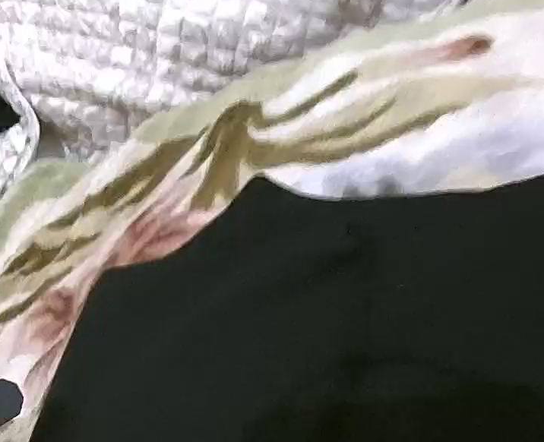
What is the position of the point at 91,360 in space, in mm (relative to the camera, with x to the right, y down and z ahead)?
(-95, 67, 222)

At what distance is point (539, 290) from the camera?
0.399 ft

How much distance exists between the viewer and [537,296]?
0.120 meters

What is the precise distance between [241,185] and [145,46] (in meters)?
0.301

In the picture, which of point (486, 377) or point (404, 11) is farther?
point (404, 11)

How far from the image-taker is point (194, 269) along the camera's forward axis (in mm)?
233

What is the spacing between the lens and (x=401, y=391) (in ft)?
0.420

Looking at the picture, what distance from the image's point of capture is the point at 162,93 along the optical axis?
21.87 inches

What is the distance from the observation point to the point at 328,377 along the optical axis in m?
0.145

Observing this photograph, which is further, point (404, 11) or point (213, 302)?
point (404, 11)

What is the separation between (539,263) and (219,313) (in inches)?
5.07

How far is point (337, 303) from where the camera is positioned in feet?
0.544

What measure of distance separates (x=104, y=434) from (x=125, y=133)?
0.507m

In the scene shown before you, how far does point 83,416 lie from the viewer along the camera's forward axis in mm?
195

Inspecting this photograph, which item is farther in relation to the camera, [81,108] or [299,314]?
[81,108]

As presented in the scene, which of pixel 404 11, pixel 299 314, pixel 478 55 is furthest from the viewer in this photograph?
pixel 404 11

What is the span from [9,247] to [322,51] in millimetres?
427

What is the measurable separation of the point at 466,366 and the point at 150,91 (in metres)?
0.524

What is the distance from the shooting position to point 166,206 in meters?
0.361

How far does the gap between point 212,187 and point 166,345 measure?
17.9 centimetres

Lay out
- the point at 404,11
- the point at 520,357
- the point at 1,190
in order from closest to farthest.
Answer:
the point at 520,357 → the point at 404,11 → the point at 1,190

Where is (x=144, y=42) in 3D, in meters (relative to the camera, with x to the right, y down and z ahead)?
(-0.153, -0.223, 0.528)

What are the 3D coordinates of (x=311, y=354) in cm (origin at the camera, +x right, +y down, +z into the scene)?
(1.4, 4.5, 15.5)
